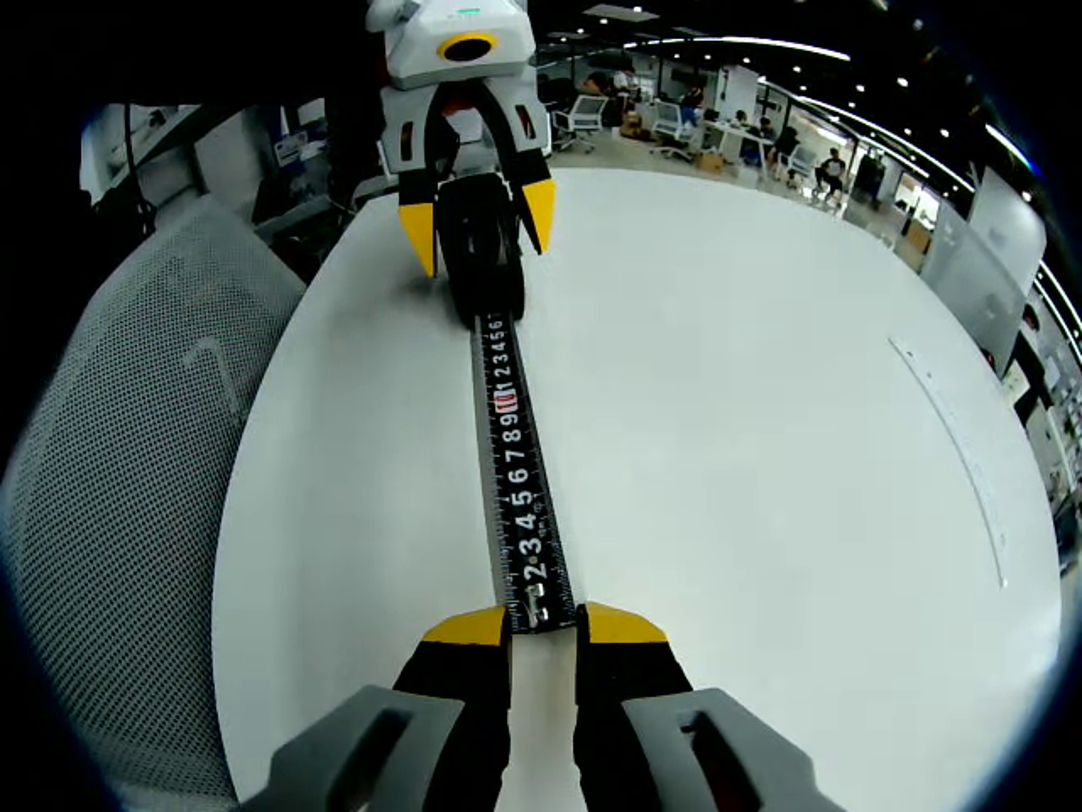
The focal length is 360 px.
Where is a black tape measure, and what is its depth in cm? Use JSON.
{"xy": [538, 599], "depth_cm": 11.7}
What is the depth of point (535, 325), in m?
0.220
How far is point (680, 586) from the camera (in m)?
0.132
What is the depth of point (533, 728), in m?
0.100
